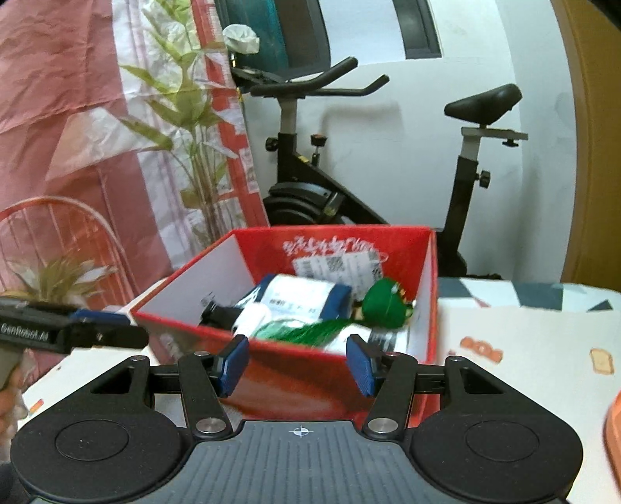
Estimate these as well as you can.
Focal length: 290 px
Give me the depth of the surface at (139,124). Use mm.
535mm
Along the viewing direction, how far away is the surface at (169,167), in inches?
24.8in
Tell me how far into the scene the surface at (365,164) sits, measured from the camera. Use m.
1.125m
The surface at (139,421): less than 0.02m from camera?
no
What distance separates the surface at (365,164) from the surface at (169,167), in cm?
75.9cm
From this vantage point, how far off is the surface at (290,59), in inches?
47.2in
